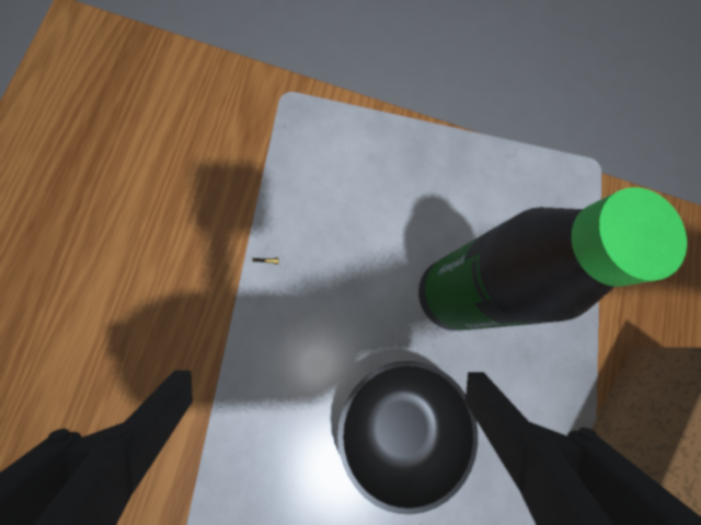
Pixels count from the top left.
Comparing how far the bowl @ (408,438) and the bottle @ (554,263) are from the camera, the farther is the bowl.
The segment joining the bolt @ (266,260) and the spot at (285,55) has a length of 1.268 metres.
Measured from the camera, the box @ (658,418) is 0.232 metres away.
